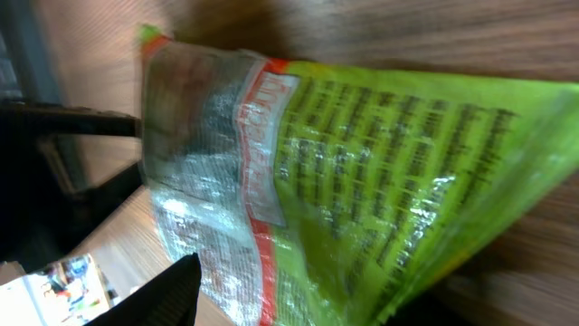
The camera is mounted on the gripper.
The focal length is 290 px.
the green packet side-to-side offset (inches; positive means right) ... 0.6
